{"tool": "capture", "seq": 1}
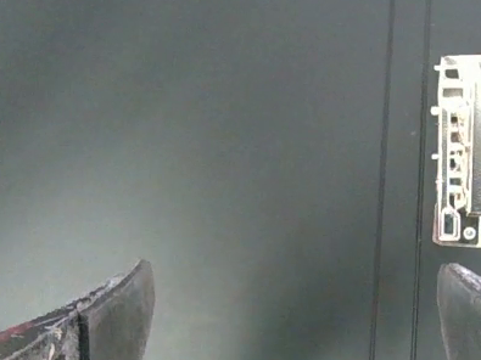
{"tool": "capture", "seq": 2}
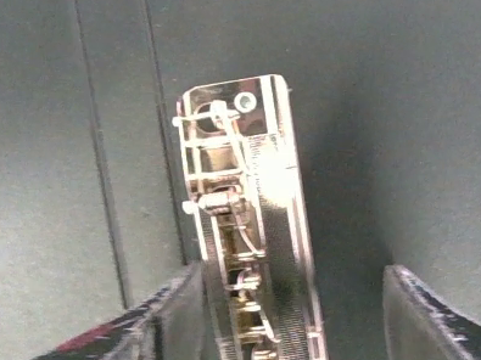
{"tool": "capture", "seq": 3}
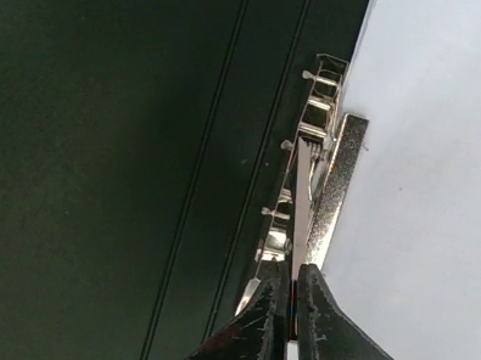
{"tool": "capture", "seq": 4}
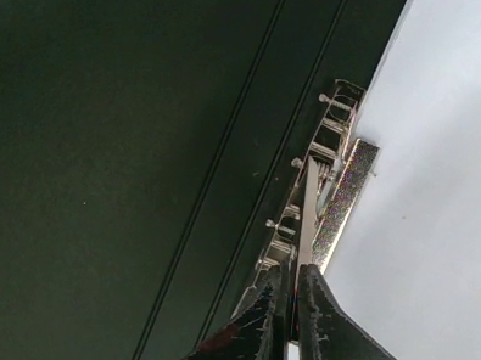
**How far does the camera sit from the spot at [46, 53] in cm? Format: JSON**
{"answer_cm": 18.1}

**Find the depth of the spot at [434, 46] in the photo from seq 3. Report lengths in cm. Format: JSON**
{"answer_cm": 18.3}

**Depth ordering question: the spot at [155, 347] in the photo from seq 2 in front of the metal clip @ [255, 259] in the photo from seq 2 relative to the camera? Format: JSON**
{"answer": true}

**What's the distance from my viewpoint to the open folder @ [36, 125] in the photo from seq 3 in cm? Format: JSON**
{"answer_cm": 17.2}

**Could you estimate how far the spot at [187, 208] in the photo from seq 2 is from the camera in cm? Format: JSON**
{"answer_cm": 14.9}

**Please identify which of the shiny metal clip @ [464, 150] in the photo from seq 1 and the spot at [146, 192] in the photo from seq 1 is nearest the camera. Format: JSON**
{"answer": "shiny metal clip @ [464, 150] in the photo from seq 1"}

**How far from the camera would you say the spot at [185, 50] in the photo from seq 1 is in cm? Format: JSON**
{"answer_cm": 30.3}

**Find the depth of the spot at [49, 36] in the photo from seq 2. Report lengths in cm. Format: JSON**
{"answer_cm": 15.5}

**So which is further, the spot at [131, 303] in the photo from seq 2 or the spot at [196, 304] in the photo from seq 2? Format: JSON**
{"answer": "spot at [131, 303] in the photo from seq 2"}

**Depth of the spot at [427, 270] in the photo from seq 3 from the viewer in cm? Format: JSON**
{"answer_cm": 19.9}

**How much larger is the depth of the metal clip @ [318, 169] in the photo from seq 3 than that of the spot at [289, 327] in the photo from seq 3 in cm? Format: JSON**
{"answer_cm": 8.5}

